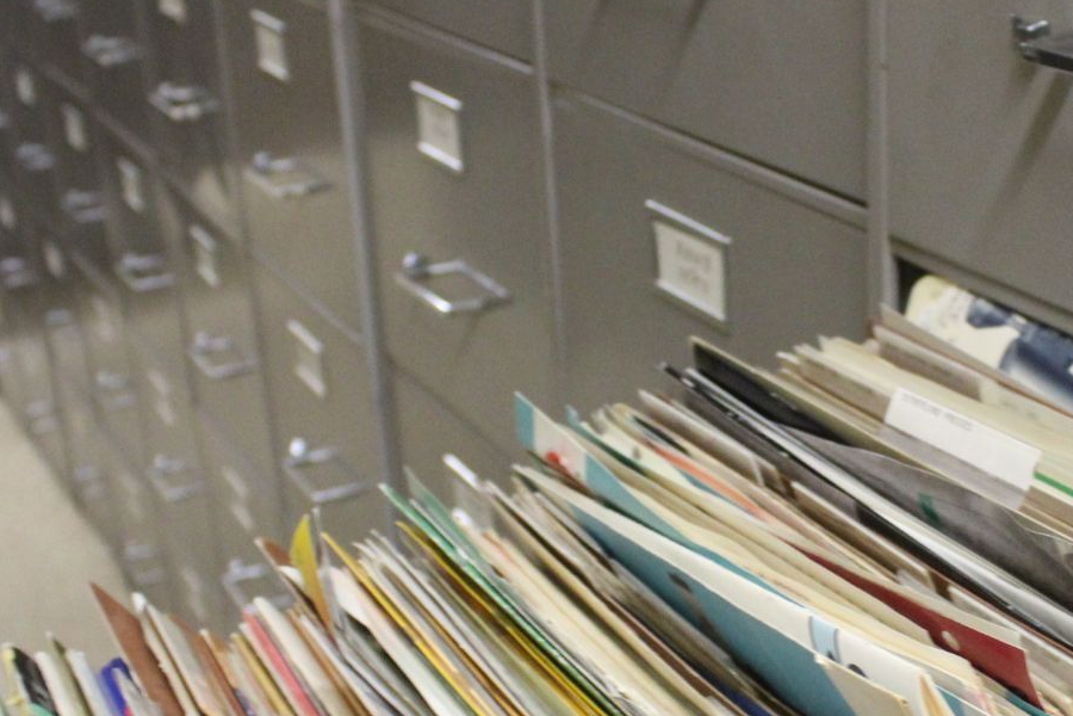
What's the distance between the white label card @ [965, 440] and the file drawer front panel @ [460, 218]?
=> about 86.0 cm
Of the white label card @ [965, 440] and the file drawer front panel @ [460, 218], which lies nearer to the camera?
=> the white label card
